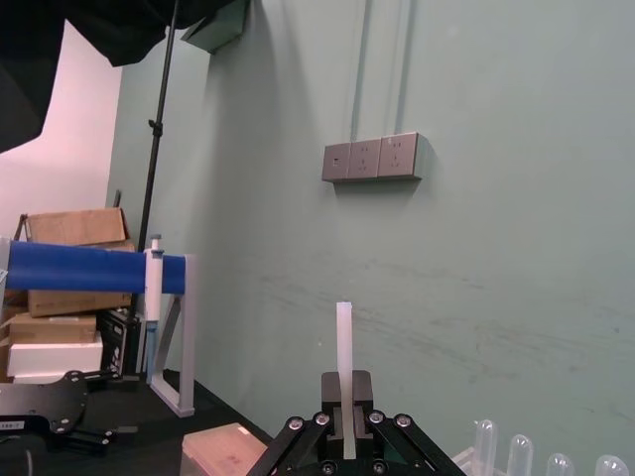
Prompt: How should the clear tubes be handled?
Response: Gently, with a light grip

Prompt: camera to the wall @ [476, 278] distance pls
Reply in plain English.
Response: 692 millimeters or so.

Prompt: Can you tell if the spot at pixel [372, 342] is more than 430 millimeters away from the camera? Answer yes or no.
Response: Yes.

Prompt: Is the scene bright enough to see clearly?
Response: Yes, it's evenly lit

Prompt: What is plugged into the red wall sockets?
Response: The sockets are grey, and nothing is plugged in

